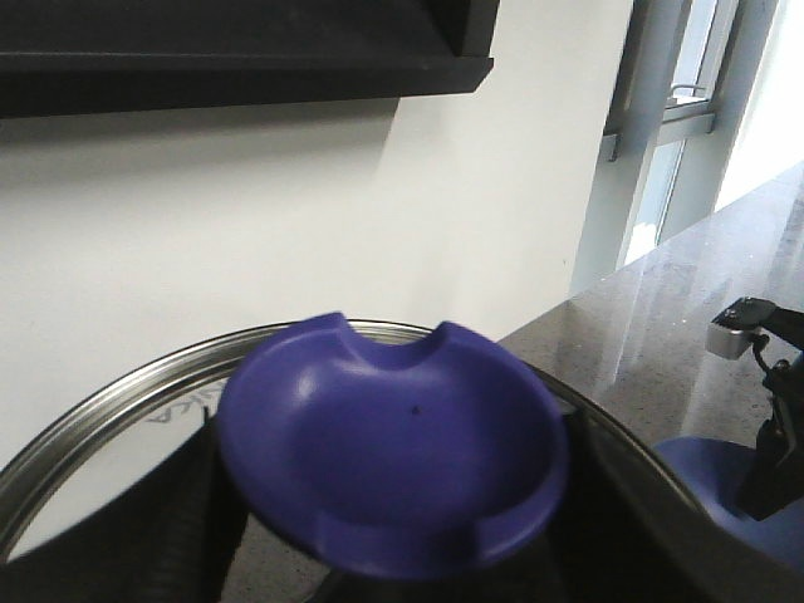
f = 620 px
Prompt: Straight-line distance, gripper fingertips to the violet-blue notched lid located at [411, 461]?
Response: ~0.7 cm

